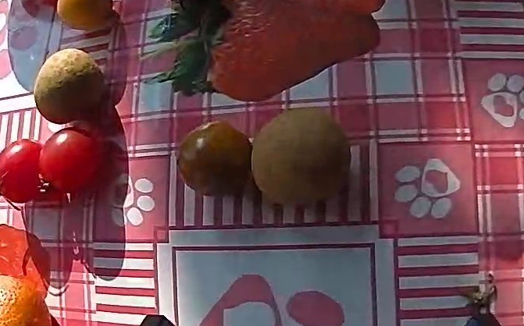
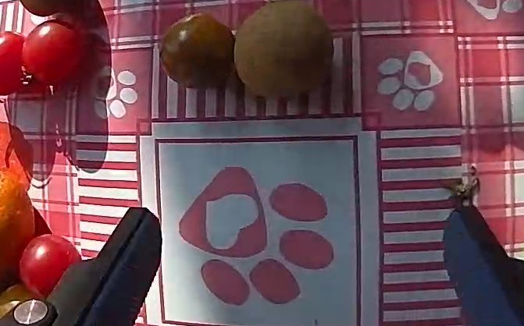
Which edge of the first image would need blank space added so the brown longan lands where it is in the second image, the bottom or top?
Bottom
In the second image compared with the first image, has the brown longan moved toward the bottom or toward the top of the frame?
Toward the top
